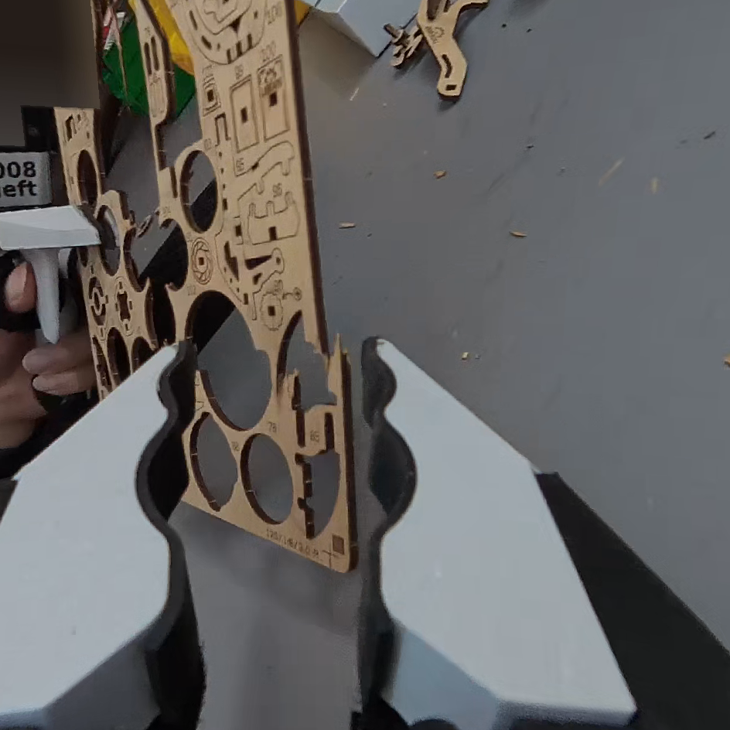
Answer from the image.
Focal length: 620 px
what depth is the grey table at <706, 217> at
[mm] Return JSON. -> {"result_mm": 162}
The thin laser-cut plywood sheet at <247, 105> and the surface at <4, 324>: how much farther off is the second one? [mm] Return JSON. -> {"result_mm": 129}
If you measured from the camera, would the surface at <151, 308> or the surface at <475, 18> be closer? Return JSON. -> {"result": "surface at <151, 308>"}
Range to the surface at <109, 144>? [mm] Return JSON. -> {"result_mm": 948}
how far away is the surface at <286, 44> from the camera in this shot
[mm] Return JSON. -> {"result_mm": 132}
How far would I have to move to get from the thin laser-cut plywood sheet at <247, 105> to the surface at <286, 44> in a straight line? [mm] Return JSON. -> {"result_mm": 19}
